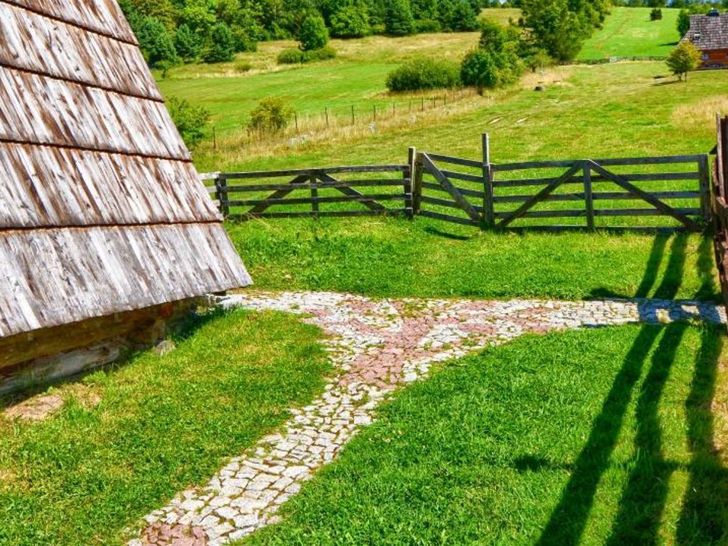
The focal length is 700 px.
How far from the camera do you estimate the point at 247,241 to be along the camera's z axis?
1453 centimetres

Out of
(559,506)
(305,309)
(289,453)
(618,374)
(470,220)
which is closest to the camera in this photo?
(559,506)

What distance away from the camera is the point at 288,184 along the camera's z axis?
1656 cm

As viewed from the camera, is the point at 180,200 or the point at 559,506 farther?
the point at 180,200

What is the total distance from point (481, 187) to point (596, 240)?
314cm

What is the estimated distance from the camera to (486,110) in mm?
35484

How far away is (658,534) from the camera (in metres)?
4.73

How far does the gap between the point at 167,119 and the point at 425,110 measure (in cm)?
2770

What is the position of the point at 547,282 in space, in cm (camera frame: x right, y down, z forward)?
(279, 8, 1119)

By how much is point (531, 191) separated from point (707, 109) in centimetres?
1583

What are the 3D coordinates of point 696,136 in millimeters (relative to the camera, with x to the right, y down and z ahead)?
(11332, -4806, 24523)

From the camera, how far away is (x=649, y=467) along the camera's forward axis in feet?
18.0

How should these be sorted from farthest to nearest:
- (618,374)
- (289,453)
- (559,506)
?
(618,374) > (289,453) > (559,506)

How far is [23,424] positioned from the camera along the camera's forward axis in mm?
6339

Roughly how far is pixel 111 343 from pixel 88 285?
5.14 feet

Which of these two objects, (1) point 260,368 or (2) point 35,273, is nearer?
(2) point 35,273

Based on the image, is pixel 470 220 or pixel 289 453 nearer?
pixel 289 453

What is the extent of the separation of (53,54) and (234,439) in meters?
4.90

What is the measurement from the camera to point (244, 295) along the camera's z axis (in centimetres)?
1136

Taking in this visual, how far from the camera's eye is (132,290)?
23.2ft

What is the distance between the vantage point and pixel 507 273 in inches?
468

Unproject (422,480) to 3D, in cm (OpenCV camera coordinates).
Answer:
(40, 147, 547)

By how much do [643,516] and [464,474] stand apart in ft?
3.96
